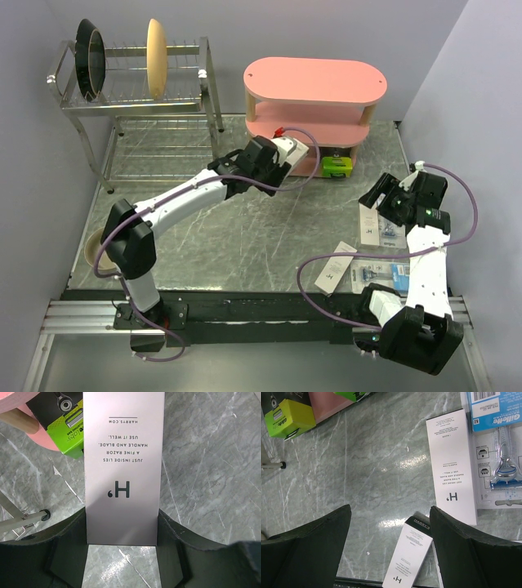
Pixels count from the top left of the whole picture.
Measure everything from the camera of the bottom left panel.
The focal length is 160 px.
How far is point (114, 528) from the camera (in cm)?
12.3
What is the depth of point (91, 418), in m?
0.112
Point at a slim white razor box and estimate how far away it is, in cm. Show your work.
Position in the image: (122, 465)
Edge pixels: (84, 469), (160, 469)
Apparent size = 160 - 84 = 76 px
True size ≈ 5.6 cm
Depth = focal length * true size / apparent size = 160 * 5.6 / 76 = 11.8 cm
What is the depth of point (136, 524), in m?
0.123
